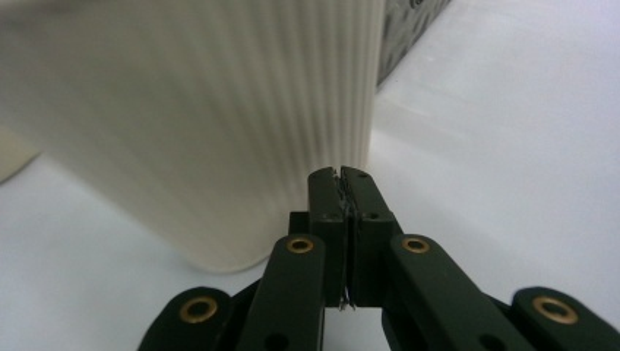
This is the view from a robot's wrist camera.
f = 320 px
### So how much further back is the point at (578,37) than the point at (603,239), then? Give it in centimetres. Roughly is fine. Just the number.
6

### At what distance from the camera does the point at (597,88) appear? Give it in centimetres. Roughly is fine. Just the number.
16

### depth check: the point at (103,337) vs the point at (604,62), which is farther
point at (604,62)

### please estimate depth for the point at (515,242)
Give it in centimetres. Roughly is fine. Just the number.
13

